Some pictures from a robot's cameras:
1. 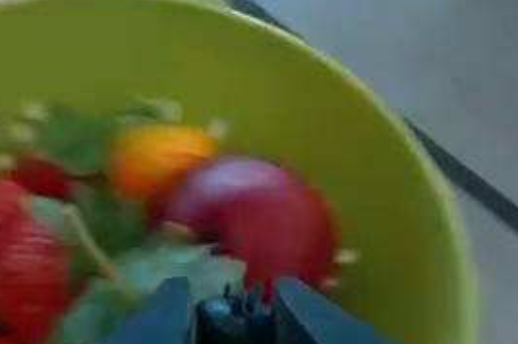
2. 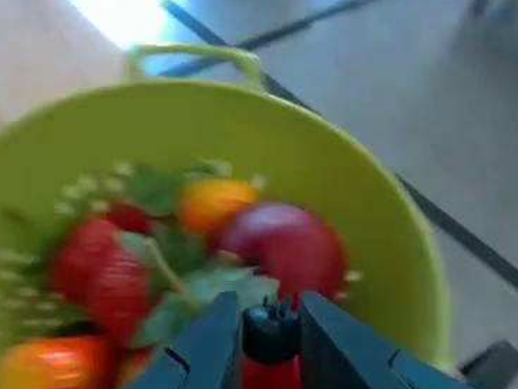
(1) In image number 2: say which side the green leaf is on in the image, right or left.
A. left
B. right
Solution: A.
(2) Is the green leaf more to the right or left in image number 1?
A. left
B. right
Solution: A.
